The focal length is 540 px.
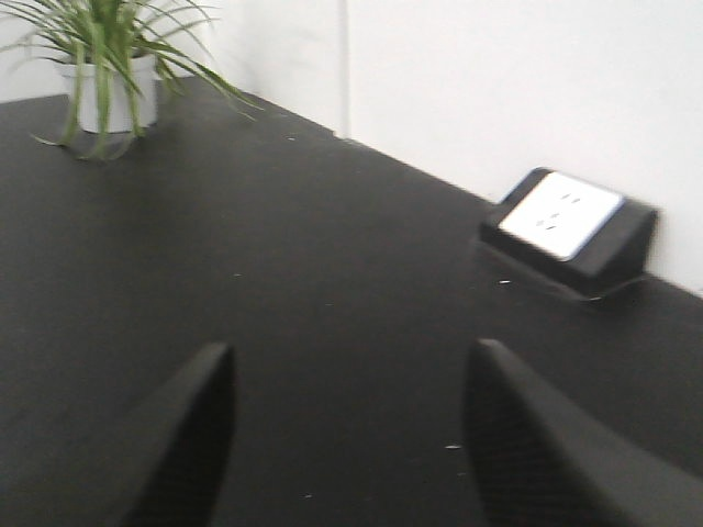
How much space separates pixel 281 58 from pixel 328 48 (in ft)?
0.657

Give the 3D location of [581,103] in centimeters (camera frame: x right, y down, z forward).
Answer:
(23.4, -14.5, 56.6)

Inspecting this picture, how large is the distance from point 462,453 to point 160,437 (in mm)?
321

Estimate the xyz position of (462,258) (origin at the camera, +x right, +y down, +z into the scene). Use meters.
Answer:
(0.118, 0.016, 0.590)

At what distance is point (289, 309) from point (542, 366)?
0.750ft

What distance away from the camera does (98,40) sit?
904 mm

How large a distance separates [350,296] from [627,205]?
11.22 inches

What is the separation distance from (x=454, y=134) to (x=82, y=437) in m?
0.564

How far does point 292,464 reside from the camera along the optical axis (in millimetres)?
360

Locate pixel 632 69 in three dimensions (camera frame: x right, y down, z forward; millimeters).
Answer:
(257, -162, 510)

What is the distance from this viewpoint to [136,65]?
3.257 ft

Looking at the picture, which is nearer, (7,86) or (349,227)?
(349,227)

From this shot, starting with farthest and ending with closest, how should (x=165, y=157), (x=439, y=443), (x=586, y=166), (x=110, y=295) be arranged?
1. (x=165, y=157)
2. (x=586, y=166)
3. (x=110, y=295)
4. (x=439, y=443)

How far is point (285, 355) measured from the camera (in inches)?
18.00

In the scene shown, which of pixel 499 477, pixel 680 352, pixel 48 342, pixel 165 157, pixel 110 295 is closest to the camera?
pixel 499 477

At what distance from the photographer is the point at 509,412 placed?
93mm

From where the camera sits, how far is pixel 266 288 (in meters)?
0.548

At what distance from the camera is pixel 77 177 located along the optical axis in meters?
0.831

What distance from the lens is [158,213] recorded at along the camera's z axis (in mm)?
710

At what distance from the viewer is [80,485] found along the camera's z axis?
0.070 m

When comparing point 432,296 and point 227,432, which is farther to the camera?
point 432,296

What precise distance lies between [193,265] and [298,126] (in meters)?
0.513
